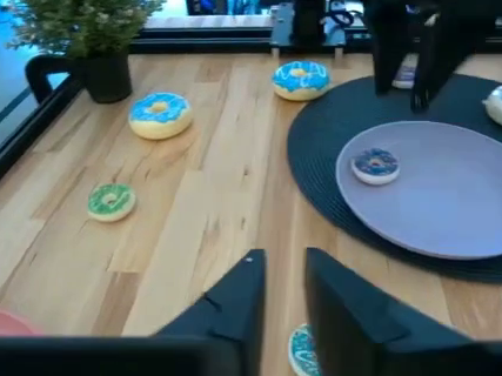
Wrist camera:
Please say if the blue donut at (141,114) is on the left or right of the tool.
For the blue donut at (141,114), it's left.
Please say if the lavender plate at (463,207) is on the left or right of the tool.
For the lavender plate at (463,207), it's right.
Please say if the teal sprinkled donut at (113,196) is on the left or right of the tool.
For the teal sprinkled donut at (113,196), it's left.
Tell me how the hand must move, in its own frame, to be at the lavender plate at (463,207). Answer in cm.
The hand-frame displacement from the fingertips to the lavender plate at (463,207) is 19.8 cm to the right, 7.8 cm down and 25.5 cm forward.
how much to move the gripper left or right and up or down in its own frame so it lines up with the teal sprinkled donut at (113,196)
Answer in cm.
It's 16.0 cm to the left and 7.8 cm down.
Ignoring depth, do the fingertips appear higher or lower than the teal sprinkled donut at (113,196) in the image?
In the image, the fingertips appear lower than the teal sprinkled donut at (113,196).
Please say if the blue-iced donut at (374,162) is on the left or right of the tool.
For the blue-iced donut at (374,162), it's right.
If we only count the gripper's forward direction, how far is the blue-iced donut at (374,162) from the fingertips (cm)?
About 30.3 cm, forward only.
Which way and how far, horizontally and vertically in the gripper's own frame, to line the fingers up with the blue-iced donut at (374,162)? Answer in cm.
The sideways and vertical offset from the gripper's axis to the blue-iced donut at (374,162) is 11.9 cm to the right and 4.5 cm down.
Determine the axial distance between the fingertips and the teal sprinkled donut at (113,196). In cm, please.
28.6 cm.
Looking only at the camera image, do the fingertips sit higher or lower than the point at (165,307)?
In the camera image, the fingertips appear higher than the point at (165,307).
